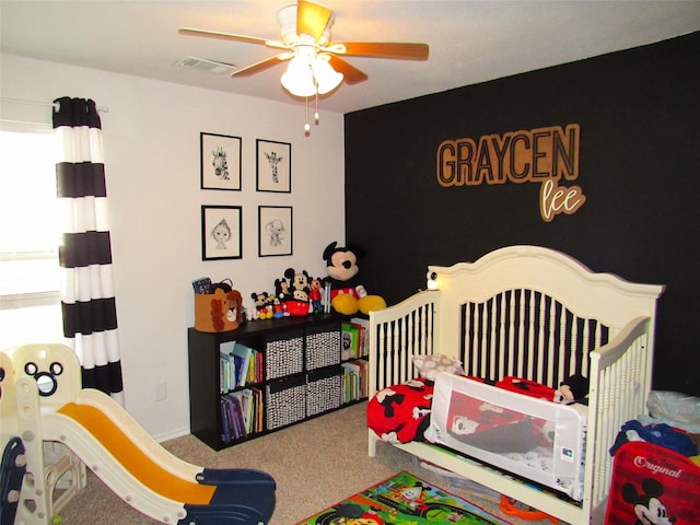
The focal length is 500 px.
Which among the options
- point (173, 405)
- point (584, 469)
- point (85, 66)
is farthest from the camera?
point (173, 405)

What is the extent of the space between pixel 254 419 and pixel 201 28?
236cm

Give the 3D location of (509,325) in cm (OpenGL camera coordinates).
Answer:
(104, -41, -328)

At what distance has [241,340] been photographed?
11.5 ft

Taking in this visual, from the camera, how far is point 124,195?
10.2 ft

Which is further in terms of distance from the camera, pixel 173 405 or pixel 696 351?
pixel 173 405

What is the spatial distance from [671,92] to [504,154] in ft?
3.06

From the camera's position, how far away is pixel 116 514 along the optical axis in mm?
2537

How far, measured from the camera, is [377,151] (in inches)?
158

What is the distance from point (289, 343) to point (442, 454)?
130 cm

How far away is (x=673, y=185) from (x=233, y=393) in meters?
2.84

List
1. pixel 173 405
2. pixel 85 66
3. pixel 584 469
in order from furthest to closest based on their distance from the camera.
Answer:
1. pixel 173 405
2. pixel 85 66
3. pixel 584 469

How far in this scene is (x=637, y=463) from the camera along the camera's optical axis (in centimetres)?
206

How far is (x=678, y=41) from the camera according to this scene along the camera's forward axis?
246 cm

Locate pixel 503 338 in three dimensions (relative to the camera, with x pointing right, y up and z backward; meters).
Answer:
(0.98, -0.49, -3.22)

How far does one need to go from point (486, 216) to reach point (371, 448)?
1.66 metres

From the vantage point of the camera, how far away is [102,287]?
9.53 ft

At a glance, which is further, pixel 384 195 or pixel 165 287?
pixel 384 195

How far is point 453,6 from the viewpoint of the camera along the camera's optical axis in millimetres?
2049

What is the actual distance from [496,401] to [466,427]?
0.73 ft

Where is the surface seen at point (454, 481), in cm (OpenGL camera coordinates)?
(58, -121, -279)

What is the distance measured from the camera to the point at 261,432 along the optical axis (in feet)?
11.1

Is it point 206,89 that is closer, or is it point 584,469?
point 584,469
